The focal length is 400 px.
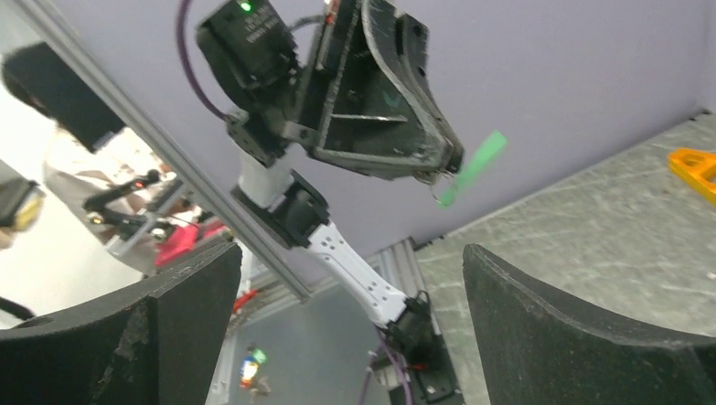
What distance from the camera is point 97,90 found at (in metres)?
0.65

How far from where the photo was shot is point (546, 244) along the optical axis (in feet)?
2.58

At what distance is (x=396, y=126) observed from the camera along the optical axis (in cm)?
20.3

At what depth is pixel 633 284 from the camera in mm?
653

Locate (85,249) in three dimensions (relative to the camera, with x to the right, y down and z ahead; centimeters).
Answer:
(-188.4, 32.2, 275.2)

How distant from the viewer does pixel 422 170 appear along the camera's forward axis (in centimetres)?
18.8

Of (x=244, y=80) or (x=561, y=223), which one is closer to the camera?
(x=244, y=80)

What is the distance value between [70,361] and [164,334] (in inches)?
1.17

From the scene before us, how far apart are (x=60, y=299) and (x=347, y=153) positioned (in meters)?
2.92

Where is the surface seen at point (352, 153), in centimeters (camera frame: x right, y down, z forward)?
(-0.3, -2.8, 22.5)

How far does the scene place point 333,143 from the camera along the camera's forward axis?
225mm

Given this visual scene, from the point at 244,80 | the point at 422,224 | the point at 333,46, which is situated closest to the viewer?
the point at 333,46

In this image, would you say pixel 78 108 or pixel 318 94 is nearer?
pixel 318 94

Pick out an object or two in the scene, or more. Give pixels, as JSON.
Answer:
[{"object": "green key", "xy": [475, 164]}, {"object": "thin wire keyring", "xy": [446, 199]}]

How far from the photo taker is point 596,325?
7.2 cm

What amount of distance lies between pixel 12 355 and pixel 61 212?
3.33m

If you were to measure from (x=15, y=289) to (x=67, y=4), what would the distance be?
234.5 centimetres

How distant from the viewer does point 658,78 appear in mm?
810
